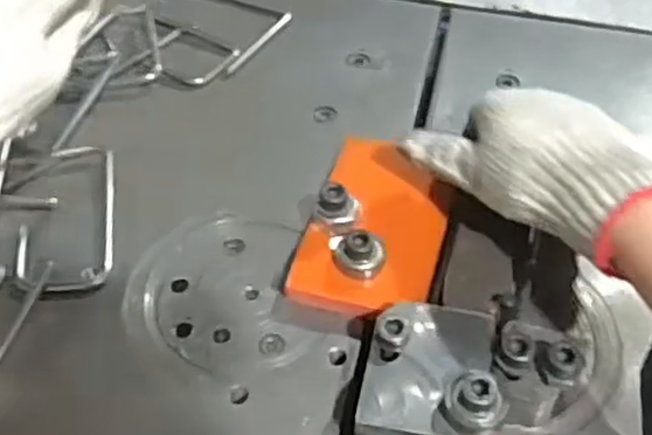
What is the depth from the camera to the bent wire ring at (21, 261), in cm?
44.5
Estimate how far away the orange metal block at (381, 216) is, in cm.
45.2
